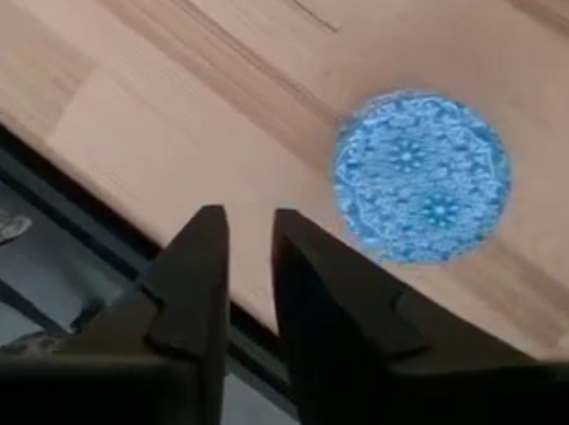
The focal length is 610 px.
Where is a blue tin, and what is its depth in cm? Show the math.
Position in the image: (423, 175)
Edges: (333, 177), (510, 177)
Span in the image = 510 − 333 = 177 px
Physical span ≈ 6.0 cm
Distance = focal length × physical span ÷ span in the image = 610 × 6.0 ÷ 177 = 20.7 cm
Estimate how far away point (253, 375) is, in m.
0.281
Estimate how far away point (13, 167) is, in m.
0.274
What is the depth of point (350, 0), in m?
0.244
